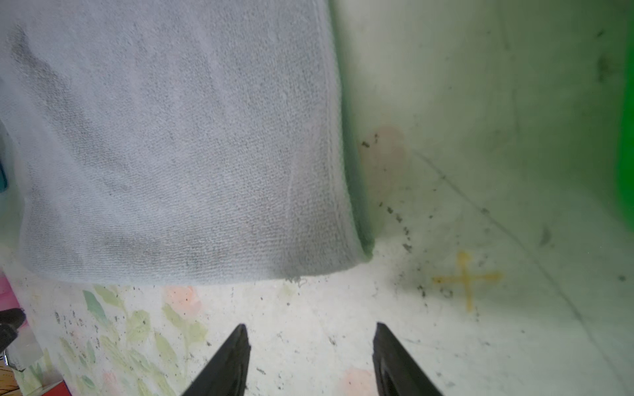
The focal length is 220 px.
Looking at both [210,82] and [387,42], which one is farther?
[210,82]

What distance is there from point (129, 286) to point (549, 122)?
1.001ft

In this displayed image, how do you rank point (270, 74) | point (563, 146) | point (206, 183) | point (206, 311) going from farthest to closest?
point (206, 311)
point (206, 183)
point (270, 74)
point (563, 146)

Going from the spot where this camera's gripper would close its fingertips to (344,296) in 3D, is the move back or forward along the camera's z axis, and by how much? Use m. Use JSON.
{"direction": "forward", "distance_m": 0.030}

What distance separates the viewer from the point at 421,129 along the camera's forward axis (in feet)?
0.31

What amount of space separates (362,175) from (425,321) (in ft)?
0.24

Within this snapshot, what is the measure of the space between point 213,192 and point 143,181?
6.4cm

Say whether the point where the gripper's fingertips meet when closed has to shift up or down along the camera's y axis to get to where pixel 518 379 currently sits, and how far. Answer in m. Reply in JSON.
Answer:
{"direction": "down", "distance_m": 0.020}

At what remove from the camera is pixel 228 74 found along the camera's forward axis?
12.0 cm

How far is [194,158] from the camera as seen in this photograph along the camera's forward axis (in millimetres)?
137

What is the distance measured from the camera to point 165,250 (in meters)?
0.17

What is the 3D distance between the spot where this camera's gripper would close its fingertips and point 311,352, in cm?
5.9

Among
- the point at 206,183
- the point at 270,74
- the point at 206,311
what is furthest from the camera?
the point at 206,311

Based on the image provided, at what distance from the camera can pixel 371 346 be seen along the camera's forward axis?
4.88 inches

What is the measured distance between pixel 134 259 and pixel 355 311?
18.5 cm

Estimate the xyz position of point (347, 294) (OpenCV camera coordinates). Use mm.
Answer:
(20, 44, 123)

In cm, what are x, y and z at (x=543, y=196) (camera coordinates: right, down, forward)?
(8.7, -0.5, 8.3)

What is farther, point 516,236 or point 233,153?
point 233,153

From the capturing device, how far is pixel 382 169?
104 millimetres

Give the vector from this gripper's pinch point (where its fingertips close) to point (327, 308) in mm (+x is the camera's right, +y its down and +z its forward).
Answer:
(10, 4, 36)

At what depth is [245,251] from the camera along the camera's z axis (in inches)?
5.47

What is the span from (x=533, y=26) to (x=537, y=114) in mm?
27

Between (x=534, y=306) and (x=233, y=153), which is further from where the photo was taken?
(x=233, y=153)

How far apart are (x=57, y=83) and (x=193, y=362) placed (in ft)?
0.81

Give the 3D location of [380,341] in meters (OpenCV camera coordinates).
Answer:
(0.026, 0.045, 0.082)

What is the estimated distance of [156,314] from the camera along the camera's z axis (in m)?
0.20

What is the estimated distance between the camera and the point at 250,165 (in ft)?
0.41
